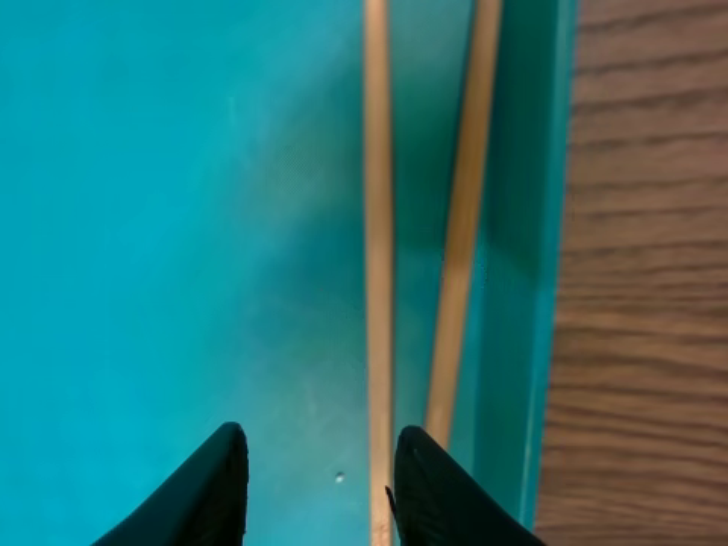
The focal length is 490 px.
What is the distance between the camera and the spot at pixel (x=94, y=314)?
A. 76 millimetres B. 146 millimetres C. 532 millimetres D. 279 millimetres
B.
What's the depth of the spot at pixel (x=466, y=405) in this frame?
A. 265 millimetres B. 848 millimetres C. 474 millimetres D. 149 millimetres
D.
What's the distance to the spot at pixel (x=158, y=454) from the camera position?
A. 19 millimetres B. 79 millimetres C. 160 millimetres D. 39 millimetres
C.
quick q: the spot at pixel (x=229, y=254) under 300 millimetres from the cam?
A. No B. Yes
B.
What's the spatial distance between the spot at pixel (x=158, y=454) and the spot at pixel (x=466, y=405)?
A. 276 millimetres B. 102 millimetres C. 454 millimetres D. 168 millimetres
B.
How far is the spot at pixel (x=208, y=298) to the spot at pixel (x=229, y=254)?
16 millimetres.
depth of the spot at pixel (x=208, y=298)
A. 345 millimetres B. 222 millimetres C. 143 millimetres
C.
